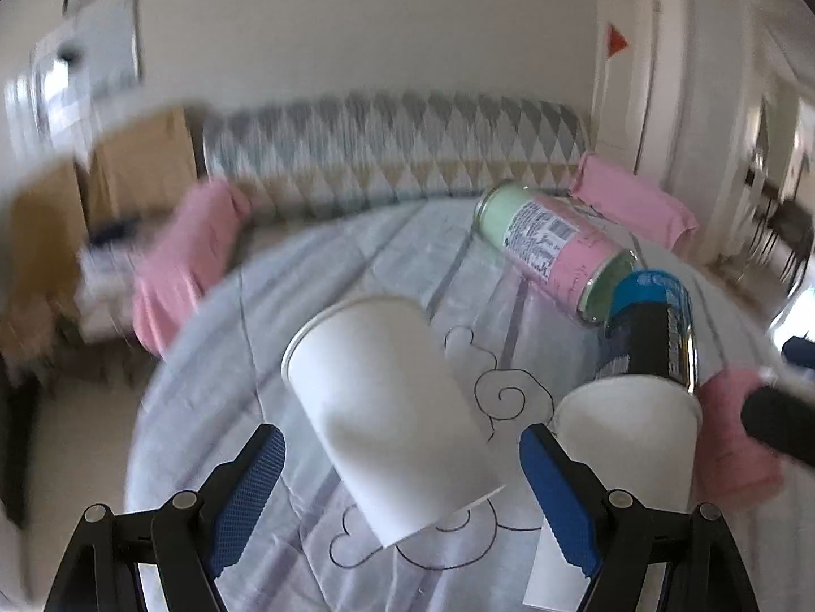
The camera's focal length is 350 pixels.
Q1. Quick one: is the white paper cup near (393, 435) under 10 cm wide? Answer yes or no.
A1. yes

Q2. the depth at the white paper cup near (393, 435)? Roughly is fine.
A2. approximately 11 cm

